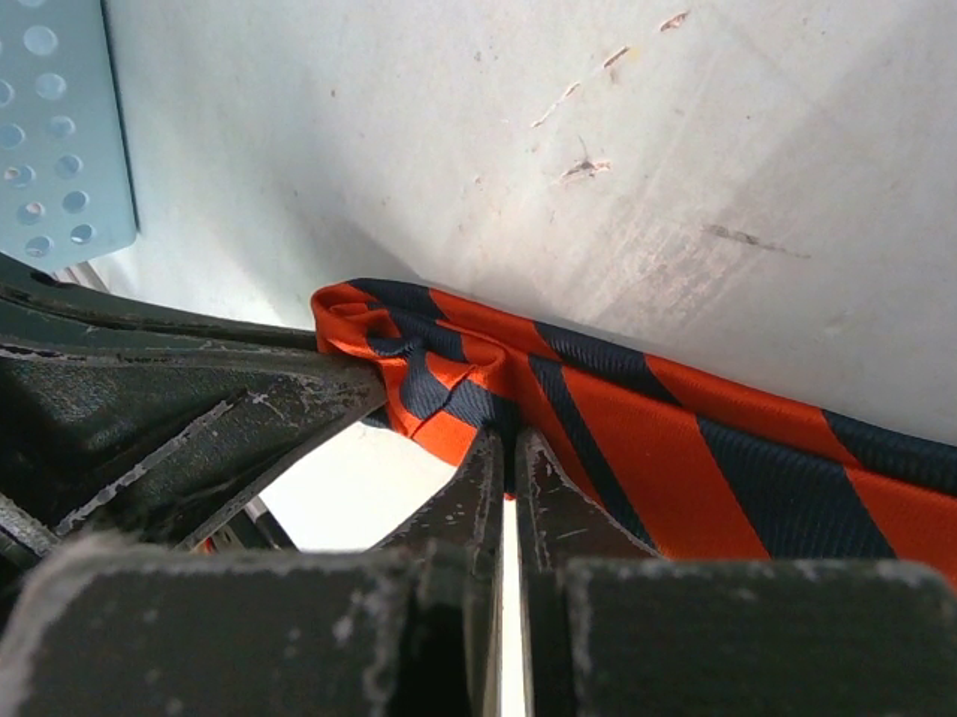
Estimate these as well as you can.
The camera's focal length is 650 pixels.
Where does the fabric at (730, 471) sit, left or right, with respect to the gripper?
Right.
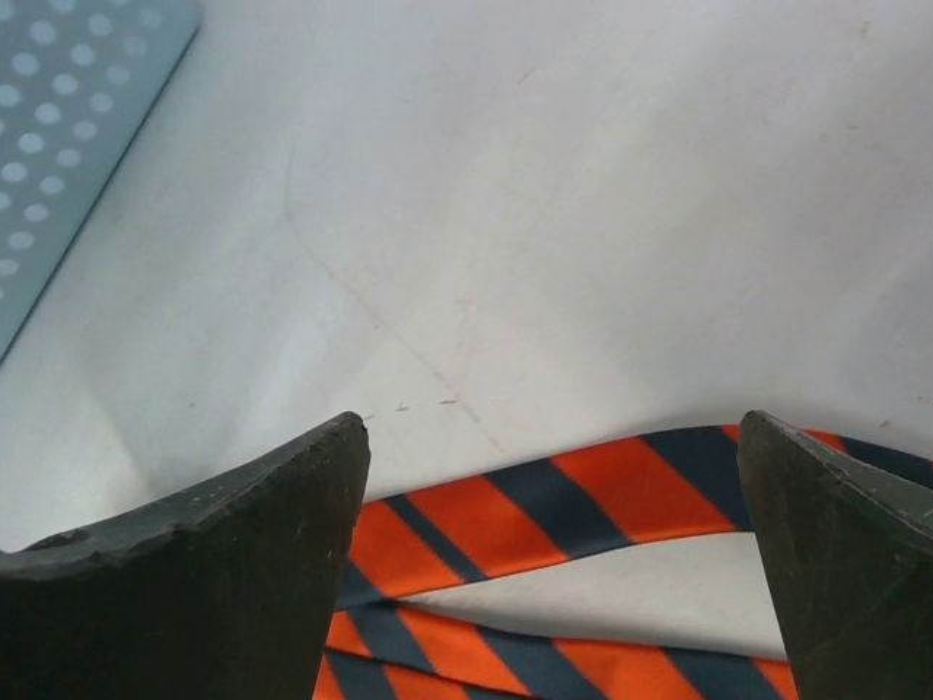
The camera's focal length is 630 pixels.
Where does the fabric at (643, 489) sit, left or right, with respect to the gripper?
Right.
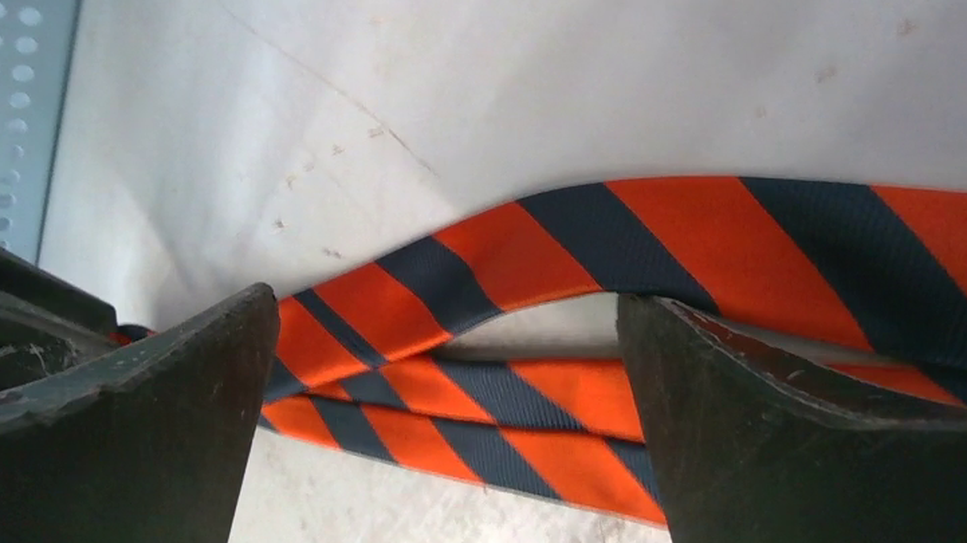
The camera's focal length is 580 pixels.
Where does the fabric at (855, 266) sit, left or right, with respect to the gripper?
Right.
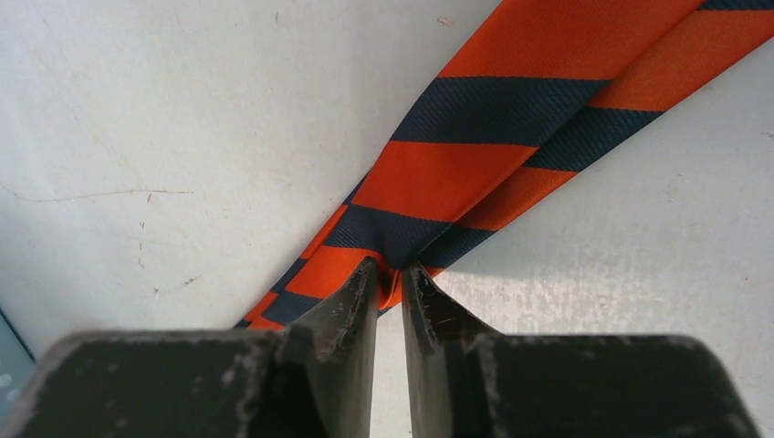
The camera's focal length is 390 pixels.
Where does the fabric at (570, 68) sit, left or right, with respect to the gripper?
Right.
